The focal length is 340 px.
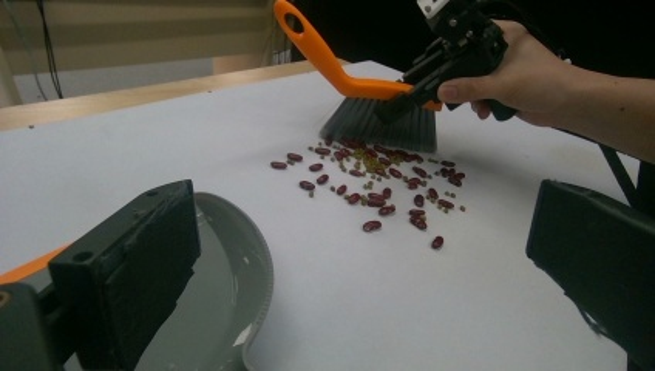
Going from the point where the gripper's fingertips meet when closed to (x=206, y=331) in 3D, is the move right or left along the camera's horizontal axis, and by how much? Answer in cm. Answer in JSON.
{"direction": "left", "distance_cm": 7.8}

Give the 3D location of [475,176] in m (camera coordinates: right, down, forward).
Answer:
(0.169, -0.010, 0.383)

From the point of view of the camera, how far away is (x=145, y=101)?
44.5 cm

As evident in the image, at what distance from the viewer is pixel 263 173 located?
1.060 feet

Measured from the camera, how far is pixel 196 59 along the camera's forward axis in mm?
1587

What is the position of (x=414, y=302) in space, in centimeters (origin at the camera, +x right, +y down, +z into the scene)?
(6.0, 7.9, 22.8)

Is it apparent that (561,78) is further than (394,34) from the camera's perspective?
No

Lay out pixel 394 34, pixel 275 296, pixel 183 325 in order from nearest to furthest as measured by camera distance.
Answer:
pixel 183 325 < pixel 275 296 < pixel 394 34

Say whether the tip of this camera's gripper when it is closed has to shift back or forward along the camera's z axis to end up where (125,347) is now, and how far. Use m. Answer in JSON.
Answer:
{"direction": "back", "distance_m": 0.051}

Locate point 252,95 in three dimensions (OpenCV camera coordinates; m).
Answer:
(-0.107, -0.129, 0.478)

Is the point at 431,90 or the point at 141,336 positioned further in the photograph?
the point at 431,90

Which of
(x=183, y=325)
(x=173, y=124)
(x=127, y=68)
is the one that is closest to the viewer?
(x=183, y=325)

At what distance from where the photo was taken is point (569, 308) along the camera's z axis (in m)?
0.243

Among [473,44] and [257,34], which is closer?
[473,44]

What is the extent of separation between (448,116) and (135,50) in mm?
1382

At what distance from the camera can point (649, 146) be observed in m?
0.301

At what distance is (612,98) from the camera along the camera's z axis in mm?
294

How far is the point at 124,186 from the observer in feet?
0.912

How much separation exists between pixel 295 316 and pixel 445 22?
276 mm

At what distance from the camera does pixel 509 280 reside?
0.257 metres

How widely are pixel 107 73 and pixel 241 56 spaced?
635mm

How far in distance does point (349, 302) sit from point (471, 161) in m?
0.275

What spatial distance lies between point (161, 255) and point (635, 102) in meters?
0.383

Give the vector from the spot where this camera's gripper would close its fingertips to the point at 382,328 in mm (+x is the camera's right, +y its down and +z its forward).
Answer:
(24, 87, 97)

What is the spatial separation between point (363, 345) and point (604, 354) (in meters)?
0.160

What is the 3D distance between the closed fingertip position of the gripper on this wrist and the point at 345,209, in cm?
18.8

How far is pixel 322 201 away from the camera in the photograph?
303mm
